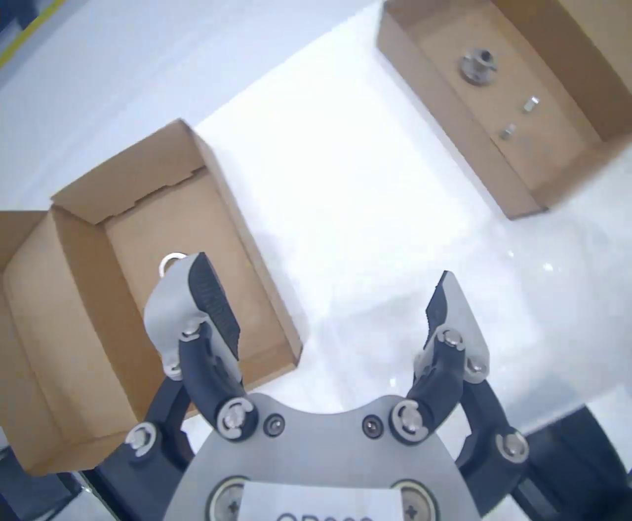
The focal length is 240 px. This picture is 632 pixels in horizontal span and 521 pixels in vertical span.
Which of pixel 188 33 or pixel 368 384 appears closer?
pixel 368 384

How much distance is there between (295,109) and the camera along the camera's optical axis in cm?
32.6

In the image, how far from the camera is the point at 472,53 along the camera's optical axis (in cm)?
29.9

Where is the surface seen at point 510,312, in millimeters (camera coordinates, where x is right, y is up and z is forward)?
(274, -69, 311)

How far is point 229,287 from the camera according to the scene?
1.108 ft

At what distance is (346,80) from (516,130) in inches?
9.64

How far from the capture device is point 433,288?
1.043 ft

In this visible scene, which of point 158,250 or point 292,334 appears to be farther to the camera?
point 158,250

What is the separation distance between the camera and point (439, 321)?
0.317ft

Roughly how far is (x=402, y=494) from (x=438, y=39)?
47.2 cm

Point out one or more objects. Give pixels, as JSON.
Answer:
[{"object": "ring", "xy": [163, 265]}]

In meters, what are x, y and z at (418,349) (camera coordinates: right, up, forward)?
(0.149, -0.120, 0.321)

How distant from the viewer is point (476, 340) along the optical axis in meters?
0.086

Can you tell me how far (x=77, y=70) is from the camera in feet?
2.195

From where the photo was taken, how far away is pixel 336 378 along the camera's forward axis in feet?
1.083

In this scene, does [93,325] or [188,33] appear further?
[188,33]

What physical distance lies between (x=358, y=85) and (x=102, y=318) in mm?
467

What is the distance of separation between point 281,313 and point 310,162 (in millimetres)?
209
